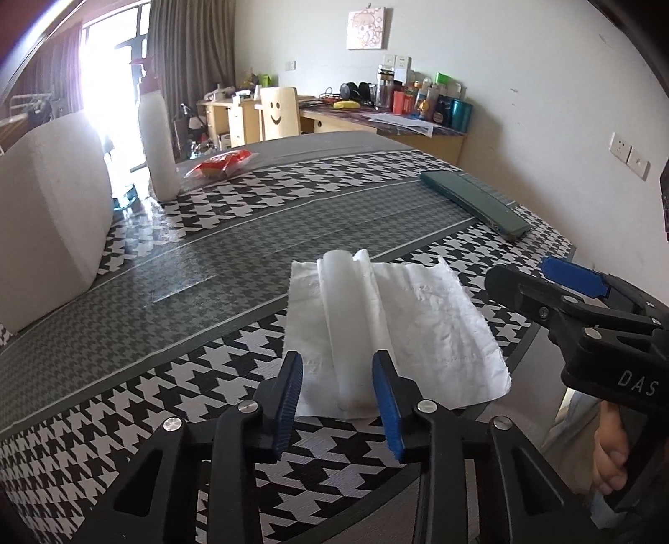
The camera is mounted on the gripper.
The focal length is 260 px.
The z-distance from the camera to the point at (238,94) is 128 centimeters.
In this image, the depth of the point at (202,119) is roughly 213 centimeters.
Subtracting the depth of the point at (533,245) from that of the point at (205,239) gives -4 centimeters.
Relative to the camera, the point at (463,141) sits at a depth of 89 centimeters.
